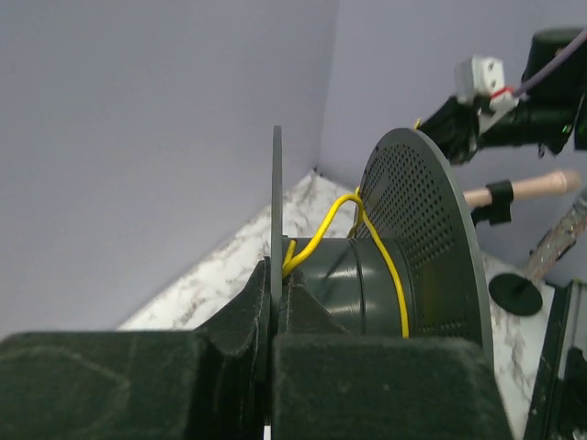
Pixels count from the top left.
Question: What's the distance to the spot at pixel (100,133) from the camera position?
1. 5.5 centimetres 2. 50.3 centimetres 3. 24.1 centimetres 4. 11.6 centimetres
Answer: 2

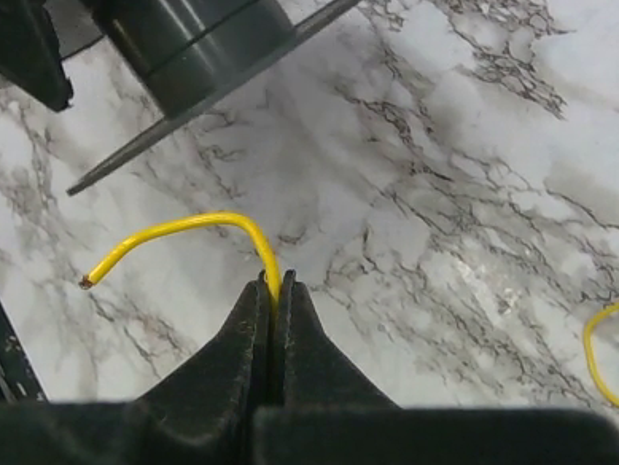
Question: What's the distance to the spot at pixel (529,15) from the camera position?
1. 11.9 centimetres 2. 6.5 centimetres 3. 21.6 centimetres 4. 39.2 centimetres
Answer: 4

